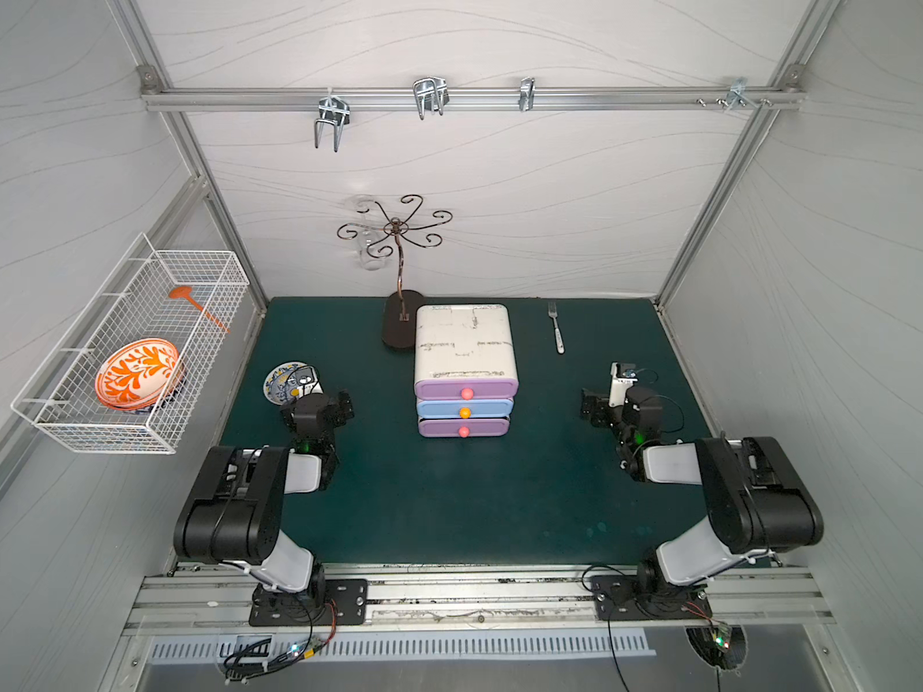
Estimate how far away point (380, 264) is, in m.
1.104
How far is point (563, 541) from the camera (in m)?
0.824
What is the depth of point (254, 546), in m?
0.447
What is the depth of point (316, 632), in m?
0.714
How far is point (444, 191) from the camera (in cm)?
101.0
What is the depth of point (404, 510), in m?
0.847
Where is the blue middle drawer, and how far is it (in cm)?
(426, 409), 86.8 cm
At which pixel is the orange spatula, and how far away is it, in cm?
(180, 292), 79.5 cm
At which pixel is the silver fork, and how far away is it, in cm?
(552, 307), 121.5 cm
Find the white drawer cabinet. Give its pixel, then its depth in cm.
(465, 341), 84.8 cm
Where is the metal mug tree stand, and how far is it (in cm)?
(403, 311), 114.4 cm
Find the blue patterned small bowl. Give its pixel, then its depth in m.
(274, 382), 1.003 m
